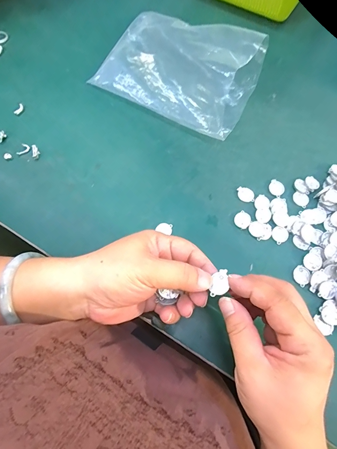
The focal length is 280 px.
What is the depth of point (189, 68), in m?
0.309
